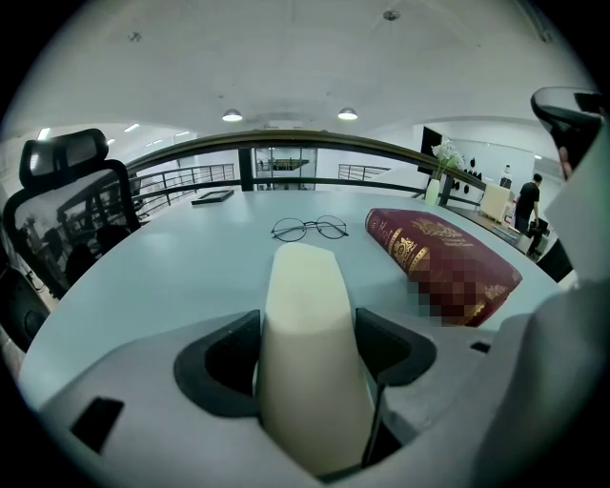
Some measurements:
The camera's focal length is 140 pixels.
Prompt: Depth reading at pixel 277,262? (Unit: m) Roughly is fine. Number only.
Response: 0.12

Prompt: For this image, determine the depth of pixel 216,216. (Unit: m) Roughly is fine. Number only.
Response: 0.30

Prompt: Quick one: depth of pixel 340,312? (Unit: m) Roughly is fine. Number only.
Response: 0.09

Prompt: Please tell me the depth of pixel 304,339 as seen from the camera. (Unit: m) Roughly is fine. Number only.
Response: 0.08

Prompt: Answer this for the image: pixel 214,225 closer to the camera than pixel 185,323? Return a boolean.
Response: False

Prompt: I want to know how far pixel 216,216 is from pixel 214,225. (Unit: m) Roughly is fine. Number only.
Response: 0.06

